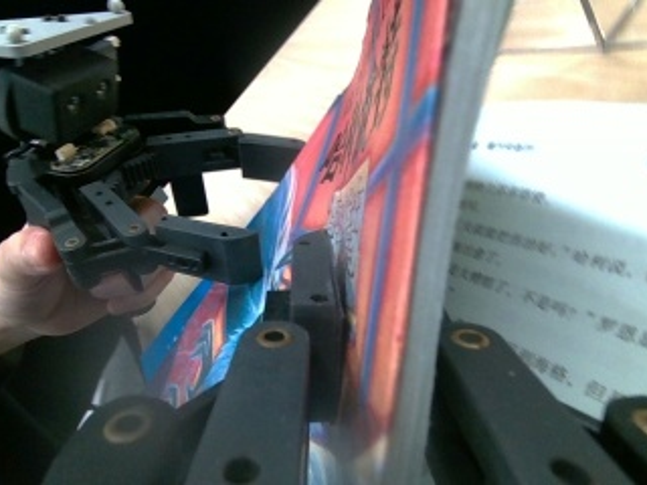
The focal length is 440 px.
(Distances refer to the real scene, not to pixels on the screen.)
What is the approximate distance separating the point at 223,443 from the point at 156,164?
0.198 meters

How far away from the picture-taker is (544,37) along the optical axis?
0.732 ft

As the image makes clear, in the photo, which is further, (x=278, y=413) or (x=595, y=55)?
(x=595, y=55)

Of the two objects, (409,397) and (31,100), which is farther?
(31,100)

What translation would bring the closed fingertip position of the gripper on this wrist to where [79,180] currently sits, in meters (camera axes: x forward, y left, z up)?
(0.081, 0.115, 0.034)

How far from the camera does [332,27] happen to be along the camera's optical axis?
41.8cm

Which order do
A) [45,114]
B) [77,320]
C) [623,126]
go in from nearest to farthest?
[623,126] → [45,114] → [77,320]

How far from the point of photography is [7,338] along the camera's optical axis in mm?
286

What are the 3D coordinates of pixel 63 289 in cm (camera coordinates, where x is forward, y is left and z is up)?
(24.7, 15.0, -2.7)

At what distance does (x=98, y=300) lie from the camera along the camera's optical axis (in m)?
0.264

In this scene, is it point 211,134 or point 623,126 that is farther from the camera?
point 211,134

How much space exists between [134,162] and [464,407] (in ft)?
0.656

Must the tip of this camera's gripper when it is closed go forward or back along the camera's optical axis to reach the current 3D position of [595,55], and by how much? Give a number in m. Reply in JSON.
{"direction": "forward", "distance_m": 0.084}

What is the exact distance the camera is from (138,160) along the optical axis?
0.216 m

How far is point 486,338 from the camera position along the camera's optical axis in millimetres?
74

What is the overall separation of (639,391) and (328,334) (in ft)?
0.234

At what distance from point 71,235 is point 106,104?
0.266 feet

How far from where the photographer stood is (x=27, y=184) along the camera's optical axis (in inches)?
7.34

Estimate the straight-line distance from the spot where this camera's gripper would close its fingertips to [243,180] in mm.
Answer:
256

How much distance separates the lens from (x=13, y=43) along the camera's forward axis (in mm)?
169

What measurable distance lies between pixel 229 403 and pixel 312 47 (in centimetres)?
42.0

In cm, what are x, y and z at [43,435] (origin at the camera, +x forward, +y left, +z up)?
(39.2, 25.8, -17.8)

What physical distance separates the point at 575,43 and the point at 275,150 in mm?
149

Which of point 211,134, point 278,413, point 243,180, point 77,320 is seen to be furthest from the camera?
point 243,180

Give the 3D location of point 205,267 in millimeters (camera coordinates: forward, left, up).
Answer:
(167, 45, -10)

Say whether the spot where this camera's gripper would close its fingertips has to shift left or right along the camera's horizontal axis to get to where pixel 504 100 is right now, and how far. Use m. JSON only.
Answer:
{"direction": "right", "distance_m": 0.083}

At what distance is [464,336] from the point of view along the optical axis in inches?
3.02
